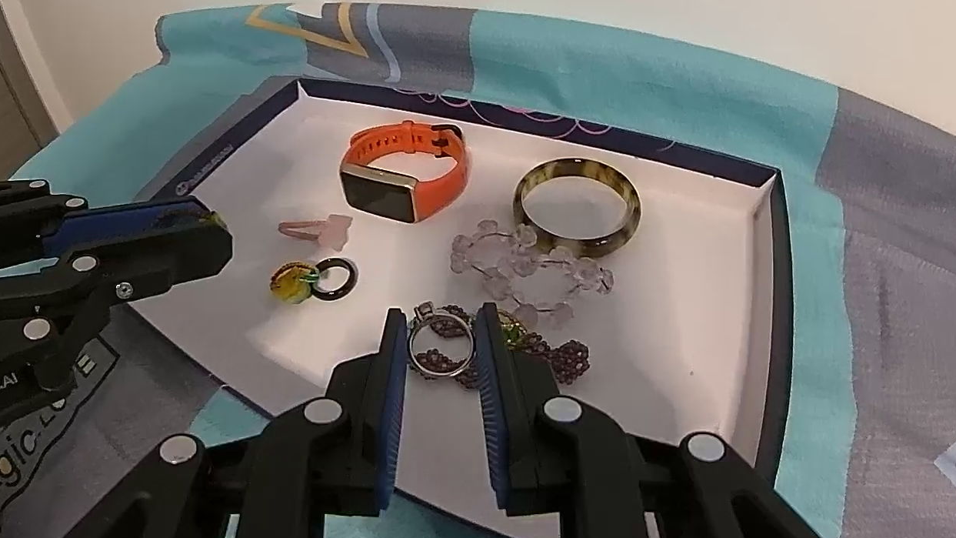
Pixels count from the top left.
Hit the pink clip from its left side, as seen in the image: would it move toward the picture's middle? Yes
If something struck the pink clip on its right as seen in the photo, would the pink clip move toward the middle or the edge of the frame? The edge
